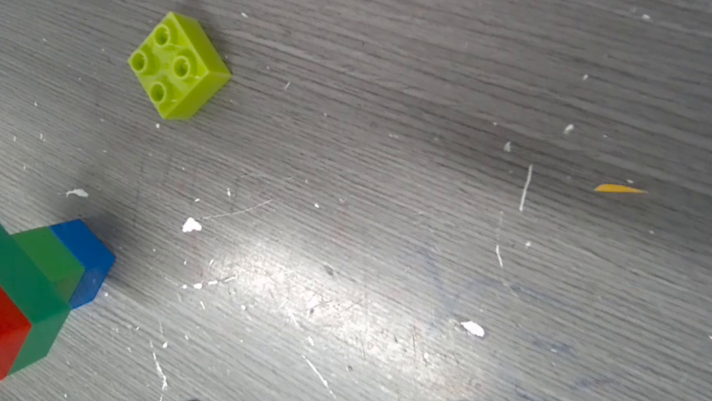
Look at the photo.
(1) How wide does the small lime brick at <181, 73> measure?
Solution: 1.4 inches.
